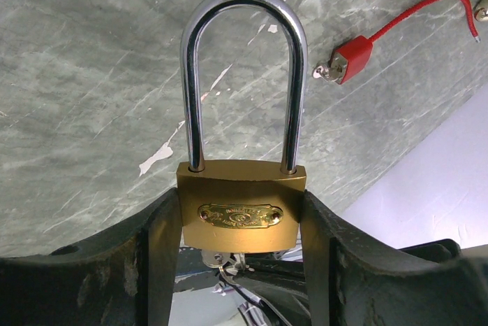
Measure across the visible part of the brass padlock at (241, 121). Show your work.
True span ~ 4.6 cm
Endpoints: (187, 121), (300, 121)
Span in pixels = 300 - 187 = 113 px
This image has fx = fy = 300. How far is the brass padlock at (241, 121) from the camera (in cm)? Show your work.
Depth = focal length * true span / span in pixels = 300 * 4.6 / 113 = 12.2 cm
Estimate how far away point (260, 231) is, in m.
0.14
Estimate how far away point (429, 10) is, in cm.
30.7
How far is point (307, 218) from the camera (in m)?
0.12
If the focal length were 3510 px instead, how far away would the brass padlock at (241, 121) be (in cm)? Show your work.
Depth = focal length * true span / span in pixels = 3510 * 4.6 / 113 = 142.9 cm
